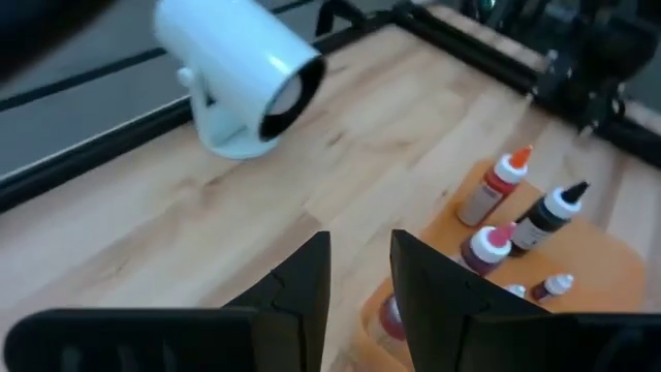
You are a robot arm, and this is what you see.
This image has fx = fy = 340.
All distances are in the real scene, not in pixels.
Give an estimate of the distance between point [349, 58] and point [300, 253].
56.3 cm
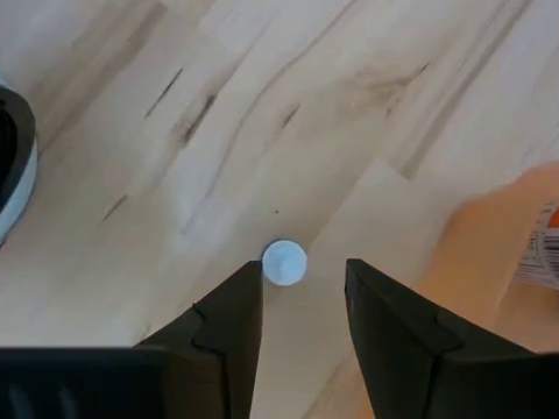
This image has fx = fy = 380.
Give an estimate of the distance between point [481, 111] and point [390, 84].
4.7 cm
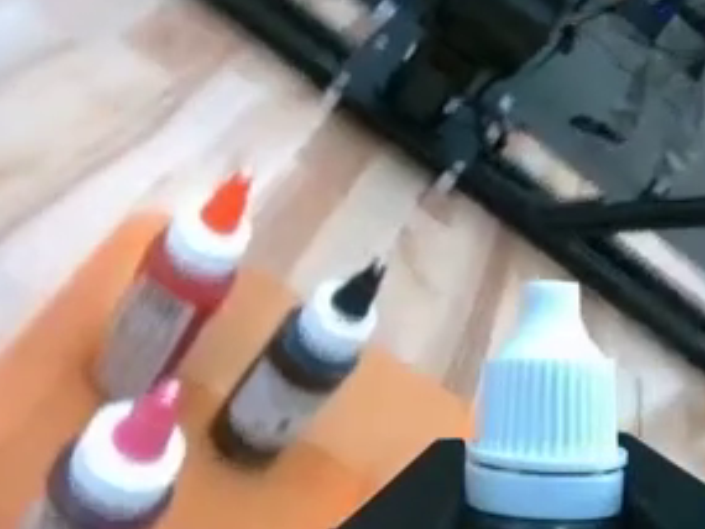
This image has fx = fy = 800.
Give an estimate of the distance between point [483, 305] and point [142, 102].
25.4 cm
